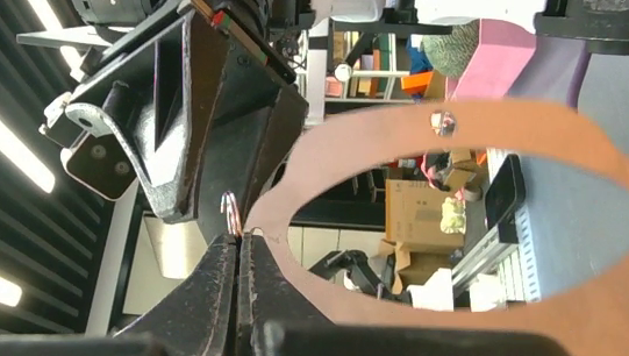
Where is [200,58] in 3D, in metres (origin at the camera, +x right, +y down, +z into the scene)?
(-0.043, -0.044, 0.182)

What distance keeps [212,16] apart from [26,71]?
3.260 m

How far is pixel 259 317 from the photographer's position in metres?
0.080

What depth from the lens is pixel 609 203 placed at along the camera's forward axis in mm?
534

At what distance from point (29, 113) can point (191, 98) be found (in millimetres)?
3308

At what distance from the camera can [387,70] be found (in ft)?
14.337

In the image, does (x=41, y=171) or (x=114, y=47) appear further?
(x=41, y=171)

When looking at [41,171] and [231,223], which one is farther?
[41,171]

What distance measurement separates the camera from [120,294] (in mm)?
3861

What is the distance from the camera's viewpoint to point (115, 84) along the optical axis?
0.215 m

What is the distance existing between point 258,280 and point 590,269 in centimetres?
55.1

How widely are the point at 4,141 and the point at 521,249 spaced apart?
2.742 meters

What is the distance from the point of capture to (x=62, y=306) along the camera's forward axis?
346.0cm

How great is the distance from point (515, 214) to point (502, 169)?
0.071m

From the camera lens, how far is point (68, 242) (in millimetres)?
3542

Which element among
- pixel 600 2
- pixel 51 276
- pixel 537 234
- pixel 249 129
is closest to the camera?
pixel 249 129

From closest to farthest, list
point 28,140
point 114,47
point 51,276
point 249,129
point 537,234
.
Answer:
point 249,129 → point 114,47 → point 537,234 → point 28,140 → point 51,276

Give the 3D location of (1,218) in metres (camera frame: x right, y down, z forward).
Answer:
(-1.798, 0.232, 2.634)

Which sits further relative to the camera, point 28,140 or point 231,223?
point 28,140

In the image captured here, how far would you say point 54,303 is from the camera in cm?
334.5

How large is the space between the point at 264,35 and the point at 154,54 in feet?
0.201

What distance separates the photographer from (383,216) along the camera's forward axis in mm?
4421

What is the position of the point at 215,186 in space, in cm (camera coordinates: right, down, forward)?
(-4.0, 0.4, 20.0)
